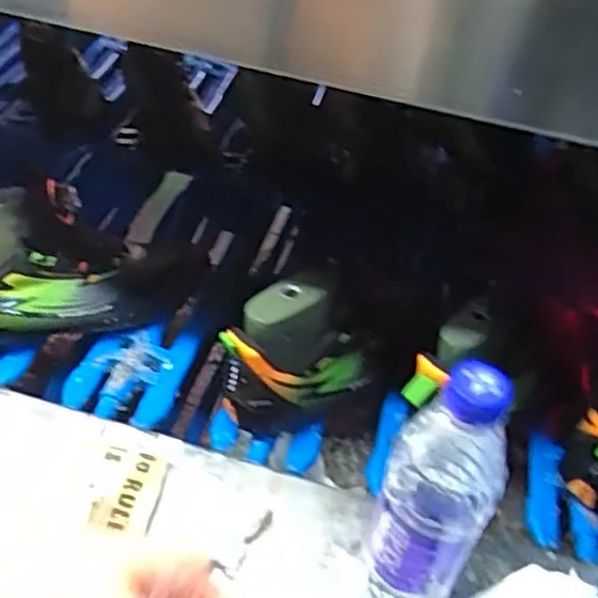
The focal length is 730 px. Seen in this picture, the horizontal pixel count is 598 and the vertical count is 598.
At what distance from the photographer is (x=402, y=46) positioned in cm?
38.7

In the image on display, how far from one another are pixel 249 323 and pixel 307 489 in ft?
0.459

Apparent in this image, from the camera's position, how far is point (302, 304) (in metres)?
0.578

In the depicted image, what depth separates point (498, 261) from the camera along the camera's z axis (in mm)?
890

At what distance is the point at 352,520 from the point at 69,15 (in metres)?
0.406

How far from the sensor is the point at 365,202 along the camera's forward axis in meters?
0.940

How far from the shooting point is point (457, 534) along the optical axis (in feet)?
1.333

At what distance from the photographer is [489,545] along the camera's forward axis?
1.814 ft

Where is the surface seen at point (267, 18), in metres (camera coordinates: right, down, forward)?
(-0.017, -0.151, 0.392)

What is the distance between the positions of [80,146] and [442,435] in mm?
669

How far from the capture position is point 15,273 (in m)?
0.638

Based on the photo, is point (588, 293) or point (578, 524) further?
point (588, 293)

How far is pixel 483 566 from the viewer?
542mm

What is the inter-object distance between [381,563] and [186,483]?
7.19 inches

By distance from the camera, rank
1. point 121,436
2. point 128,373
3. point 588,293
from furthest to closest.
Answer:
point 588,293
point 128,373
point 121,436

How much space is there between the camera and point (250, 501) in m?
0.561

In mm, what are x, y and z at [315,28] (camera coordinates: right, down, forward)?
(9, -145, 390)

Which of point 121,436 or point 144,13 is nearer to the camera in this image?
point 144,13

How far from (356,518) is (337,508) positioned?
17mm

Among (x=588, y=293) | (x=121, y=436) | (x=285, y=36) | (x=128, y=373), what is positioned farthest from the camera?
(x=588, y=293)

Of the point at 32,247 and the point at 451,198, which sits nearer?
the point at 32,247

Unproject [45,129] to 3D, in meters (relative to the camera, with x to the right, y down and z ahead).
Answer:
(-0.322, -0.215, 0.918)
